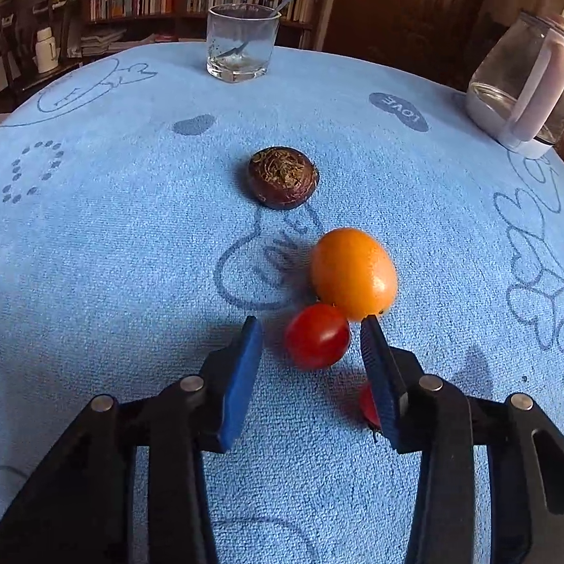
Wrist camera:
Leaving out the nearer of the red tomato at x=318, y=336 and the kettle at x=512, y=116 to the camera, is the red tomato at x=318, y=336 the one left?
No

Would the kettle get closer to the centre if the camera's view shifted left?
No

Would the kettle mostly fit inside a crop of the image's right half?
Yes

A caption banner slides in from one edge of the photo. From which edge, bottom or top, must it come to cover the red tomato at x=318, y=336 before the dark round fruit at x=282, y=176?
Bottom

In a y-up frame laid over the photo, is the y component of the offset vector from the dark round fruit at x=282, y=176 toward the red tomato at x=318, y=336 positive or negative?
Negative

